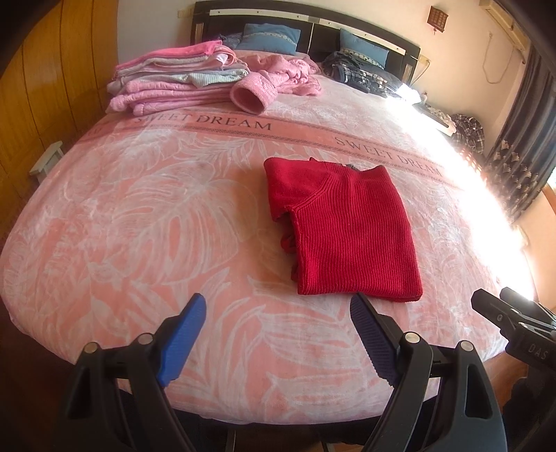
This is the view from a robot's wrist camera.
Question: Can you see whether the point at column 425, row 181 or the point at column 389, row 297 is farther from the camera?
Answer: The point at column 425, row 181

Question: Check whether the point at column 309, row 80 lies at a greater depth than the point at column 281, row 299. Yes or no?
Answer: Yes

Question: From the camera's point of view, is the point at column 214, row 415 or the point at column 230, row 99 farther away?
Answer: The point at column 230, row 99

